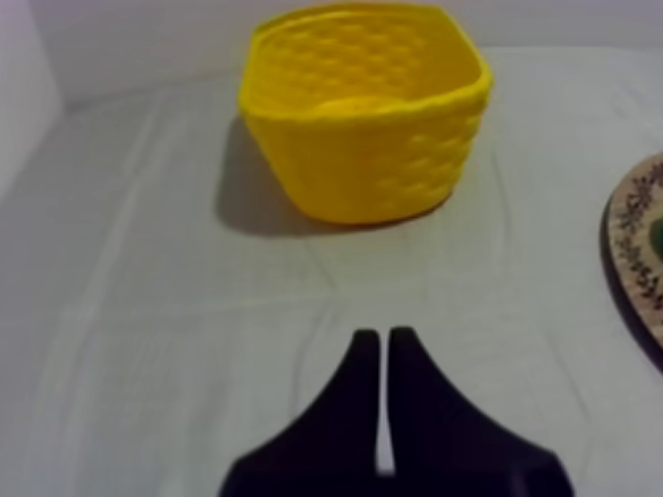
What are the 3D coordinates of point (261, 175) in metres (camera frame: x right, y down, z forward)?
(-0.070, -0.073, 0.502)

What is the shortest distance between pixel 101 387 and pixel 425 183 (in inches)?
11.46

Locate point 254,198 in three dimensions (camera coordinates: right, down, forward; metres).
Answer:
(-0.072, -0.046, 0.477)

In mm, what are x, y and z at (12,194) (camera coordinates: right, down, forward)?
(-406, -68, 555)

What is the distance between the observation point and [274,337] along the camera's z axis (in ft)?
1.163

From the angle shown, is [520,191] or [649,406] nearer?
[649,406]

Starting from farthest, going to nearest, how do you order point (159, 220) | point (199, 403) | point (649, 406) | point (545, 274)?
point (159, 220) > point (545, 274) > point (199, 403) > point (649, 406)

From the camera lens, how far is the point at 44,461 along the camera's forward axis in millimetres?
296

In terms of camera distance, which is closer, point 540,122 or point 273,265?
point 273,265

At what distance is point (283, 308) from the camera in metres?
0.372

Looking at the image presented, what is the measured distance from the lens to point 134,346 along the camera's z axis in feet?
1.196

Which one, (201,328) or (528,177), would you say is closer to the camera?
(201,328)

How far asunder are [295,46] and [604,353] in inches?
16.13

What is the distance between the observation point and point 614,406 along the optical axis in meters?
0.270

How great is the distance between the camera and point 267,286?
0.392 metres

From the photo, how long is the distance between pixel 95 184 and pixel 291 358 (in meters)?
0.352

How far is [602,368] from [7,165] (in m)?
0.684

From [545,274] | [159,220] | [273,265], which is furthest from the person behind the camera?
[159,220]

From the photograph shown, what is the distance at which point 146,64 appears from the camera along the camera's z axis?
2.185 feet

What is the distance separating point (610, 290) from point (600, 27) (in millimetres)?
504

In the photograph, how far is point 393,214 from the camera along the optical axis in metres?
0.410

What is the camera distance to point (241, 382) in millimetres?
329

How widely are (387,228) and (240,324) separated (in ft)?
0.476
